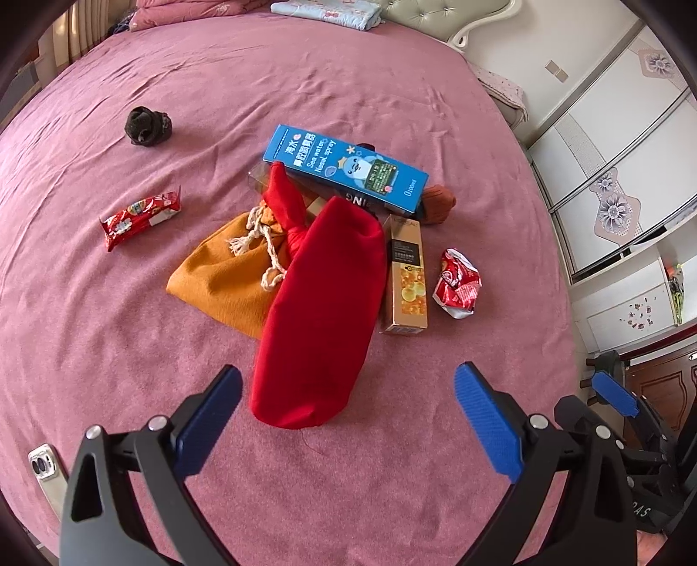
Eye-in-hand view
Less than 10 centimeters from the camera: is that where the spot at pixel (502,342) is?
Nope.
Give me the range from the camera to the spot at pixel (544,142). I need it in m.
The distance between the lens and the spot at pixel (544,142) is 1.367 meters.
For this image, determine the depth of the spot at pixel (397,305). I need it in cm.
The spot at pixel (397,305) appears at a camera distance of 24.3 centimeters.
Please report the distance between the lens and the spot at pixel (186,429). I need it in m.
From the viewpoint of this photo, the spot at pixel (186,429) is 0.065 meters away.
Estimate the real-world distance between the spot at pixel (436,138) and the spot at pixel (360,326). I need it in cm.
As the crow flies, the spot at pixel (436,138) to the spot at pixel (360,326) is 40.9 centimeters.
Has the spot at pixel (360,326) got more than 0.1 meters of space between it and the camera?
Yep.
